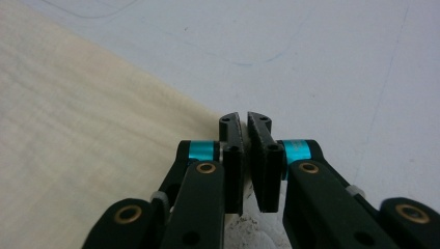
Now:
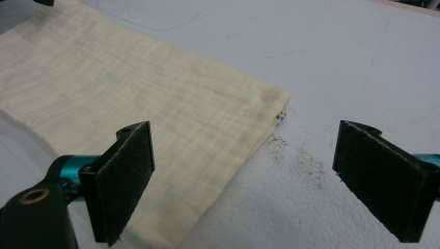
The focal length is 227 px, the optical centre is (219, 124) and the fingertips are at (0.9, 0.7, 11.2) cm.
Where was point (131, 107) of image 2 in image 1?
[15, 167]
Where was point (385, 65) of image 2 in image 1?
[405, 79]
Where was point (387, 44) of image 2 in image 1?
[407, 42]
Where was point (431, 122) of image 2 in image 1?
out of view
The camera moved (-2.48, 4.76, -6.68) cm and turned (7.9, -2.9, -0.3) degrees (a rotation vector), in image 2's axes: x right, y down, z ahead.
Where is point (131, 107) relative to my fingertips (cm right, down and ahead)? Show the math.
In image 1: (15, 167)
Lens distortion: small
Without the rotation = (15, 167) rotated by (-7.9, 2.9, 0.3) degrees = (28, 197)
Disparity in x = 28 - 131 = -103 px
Pixels from centre = 28 - 219 = -191 px
Depth = (focal length · move right - pixels from centre · move ahead) / disparity = (227 · (-2.48) - (-191) · (-6.68)) / (-103) = (-562.96 - 1275.88) / (-103) = -1838.84 / (-103) = 17.9 cm
Right of the camera = (x - centre x) · depth / focal length = (131 - 219) · 17.9 / 227 = -6.9 cm
Down from the camera = (y - centre y) · depth / focal length = (107 - 124) · 17.9 / 227 = -1.3 cm
Offset = (right, down, depth) - fingertips = (-6.9, -1.3, 17.9) - (0.9, 0.7, 11.2) = (-7.8, -2.0, 6.7) cm
Would the fingertips close on that exact spot? no
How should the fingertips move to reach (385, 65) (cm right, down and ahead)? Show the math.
In image 1: (405, 79)
Lens distortion: small
Without the rotation = (405, 79) rotated by (-7.9, 2.9, 0.3) degrees = (422, 111)
Disparity in y = 111 - 65 = 46 px
Pixels from centre = 111 - 124 = -13 px
Depth = (focal length · move down - pixels from centre · move ahead) / disparity = (227 · 4.76 - (-13) · (-6.68)) / 46 = (1080.52 - 86.84) / 46 = 993.68 / 46 = 21.6 cm
Right of the camera ≈ 16.0 cm
Down from the camera ≈ -5.6 cm
Offset = (right, down, depth) - fingertips = (16.0, -5.6, 21.6) - (0.9, 0.7, 11.2) = (15.1, -6.3, 10.4) cm
Would the fingertips close on that exact spot? no
